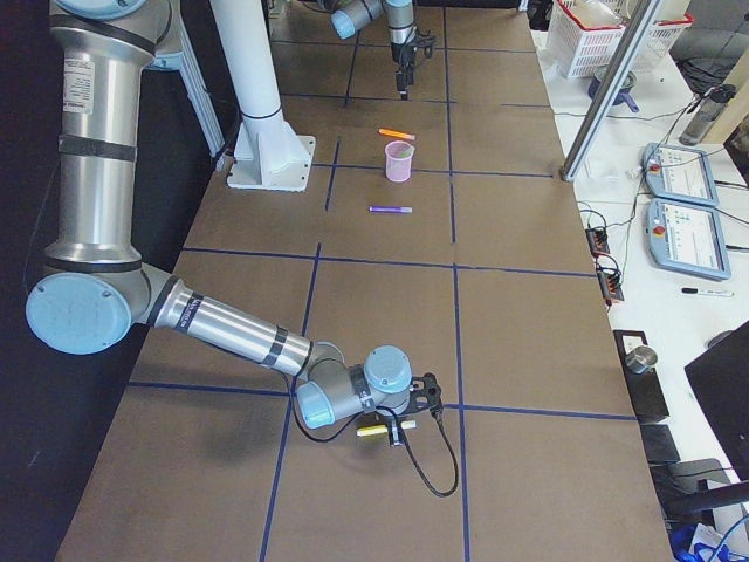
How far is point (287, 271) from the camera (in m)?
1.226
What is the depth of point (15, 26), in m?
0.716
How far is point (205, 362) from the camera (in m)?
1.068
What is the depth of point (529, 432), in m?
0.974
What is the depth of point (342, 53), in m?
1.897
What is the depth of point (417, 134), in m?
1.584
